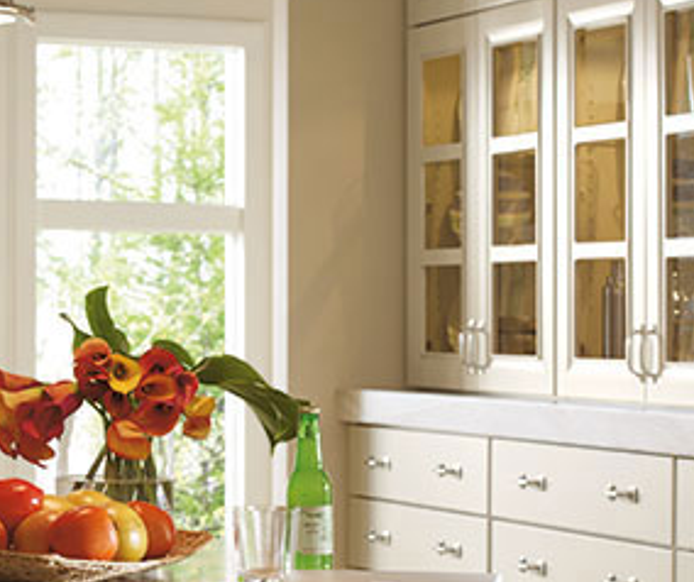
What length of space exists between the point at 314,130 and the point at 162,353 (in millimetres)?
2828

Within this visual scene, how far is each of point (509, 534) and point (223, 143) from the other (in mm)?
1812

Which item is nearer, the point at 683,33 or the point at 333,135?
the point at 683,33

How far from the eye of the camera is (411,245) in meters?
5.95

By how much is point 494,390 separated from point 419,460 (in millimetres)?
281

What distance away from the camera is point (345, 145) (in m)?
5.92

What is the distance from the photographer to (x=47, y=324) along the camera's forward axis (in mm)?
6180

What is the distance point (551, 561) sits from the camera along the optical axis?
475 cm

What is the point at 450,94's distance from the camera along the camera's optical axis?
577 centimetres

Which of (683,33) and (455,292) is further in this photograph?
(455,292)

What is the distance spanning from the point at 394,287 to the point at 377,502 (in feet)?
2.03

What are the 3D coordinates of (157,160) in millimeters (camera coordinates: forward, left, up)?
(6265, 510, 352)

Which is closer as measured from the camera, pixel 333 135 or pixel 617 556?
pixel 617 556

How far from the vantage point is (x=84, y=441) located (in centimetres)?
612

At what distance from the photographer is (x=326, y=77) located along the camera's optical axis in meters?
5.90

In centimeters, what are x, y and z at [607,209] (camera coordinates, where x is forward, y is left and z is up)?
(510, -56, 18)

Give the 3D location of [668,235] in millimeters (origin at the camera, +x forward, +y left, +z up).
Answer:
(4895, -668, 113)

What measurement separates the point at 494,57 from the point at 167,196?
1135 mm

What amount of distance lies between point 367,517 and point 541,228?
87 cm

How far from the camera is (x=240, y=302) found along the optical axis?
631 cm

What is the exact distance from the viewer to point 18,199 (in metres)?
6.15
